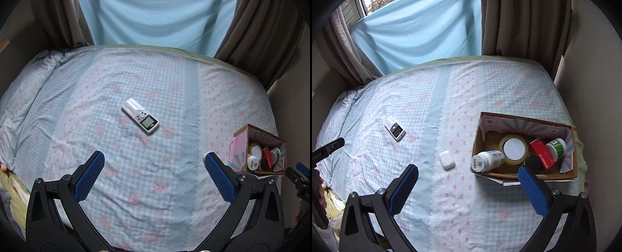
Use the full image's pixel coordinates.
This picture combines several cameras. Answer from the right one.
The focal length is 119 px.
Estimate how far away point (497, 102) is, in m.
0.468
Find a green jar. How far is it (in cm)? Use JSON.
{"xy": [556, 146], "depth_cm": 28.8}
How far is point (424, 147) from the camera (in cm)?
42.7
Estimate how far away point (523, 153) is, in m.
0.328
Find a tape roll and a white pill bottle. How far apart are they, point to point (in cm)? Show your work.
Tape roll: pixel (513, 149), depth ~ 33.6 cm
White pill bottle: pixel (486, 160), depth ~ 25.8 cm
Offset across the image ~ 9.7 cm
Depth offset = 33.6 - 25.8 = 7.8 cm
Straight-line distance = sqrt(offset across the image**2 + depth offset**2) = sqrt(9.7**2 + 7.8**2) = 12.4 cm
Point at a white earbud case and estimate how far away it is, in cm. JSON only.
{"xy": [447, 159], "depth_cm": 38.4}
